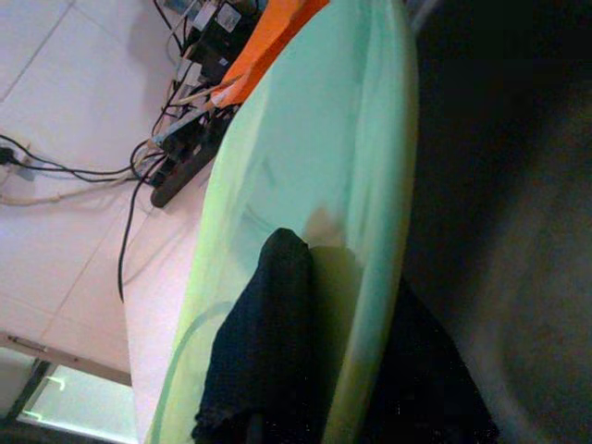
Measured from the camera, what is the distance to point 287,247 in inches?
3.23

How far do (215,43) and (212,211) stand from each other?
0.537 meters

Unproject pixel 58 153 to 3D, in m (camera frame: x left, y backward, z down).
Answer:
(0.474, -0.732, -0.131)

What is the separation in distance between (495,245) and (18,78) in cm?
85.5

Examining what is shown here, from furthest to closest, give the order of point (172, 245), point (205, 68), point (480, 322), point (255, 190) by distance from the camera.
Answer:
point (205, 68) → point (172, 245) → point (480, 322) → point (255, 190)

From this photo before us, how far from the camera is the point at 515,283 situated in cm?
28.3

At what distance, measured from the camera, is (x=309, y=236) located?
0.104m

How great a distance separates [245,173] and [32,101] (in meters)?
0.752

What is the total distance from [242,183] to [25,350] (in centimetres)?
84.3

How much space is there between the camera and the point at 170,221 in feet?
1.999

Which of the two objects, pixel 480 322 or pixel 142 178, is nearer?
pixel 480 322

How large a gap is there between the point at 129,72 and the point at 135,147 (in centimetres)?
15.6

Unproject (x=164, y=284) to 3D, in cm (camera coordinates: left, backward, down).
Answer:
(16.0, -44.7, 7.9)

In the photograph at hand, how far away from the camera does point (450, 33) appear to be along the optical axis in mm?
266

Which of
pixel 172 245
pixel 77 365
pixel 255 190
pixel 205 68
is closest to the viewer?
pixel 255 190

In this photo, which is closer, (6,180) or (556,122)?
(556,122)

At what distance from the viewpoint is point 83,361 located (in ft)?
2.672

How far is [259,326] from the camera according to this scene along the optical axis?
62 mm

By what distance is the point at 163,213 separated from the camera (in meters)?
0.700

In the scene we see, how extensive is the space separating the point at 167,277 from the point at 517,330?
363 millimetres

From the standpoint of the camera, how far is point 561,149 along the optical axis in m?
0.301

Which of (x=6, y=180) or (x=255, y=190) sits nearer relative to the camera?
(x=255, y=190)

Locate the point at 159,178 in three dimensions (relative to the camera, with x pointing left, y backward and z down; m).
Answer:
(0.257, -0.695, -0.075)
